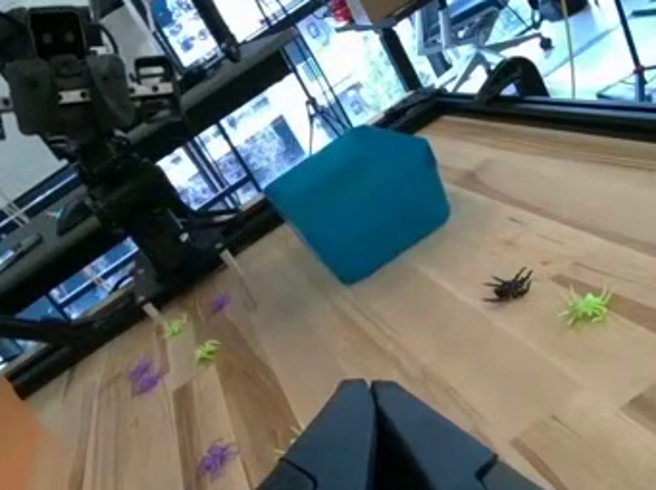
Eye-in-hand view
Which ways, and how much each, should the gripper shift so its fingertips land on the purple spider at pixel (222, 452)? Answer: left: 3.1in; down: 7.5in; forward: 10.4in
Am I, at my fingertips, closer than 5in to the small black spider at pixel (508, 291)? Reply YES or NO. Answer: NO
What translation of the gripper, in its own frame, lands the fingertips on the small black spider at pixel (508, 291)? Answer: right: 4.3in; down: 3.1in; forward: 10.8in
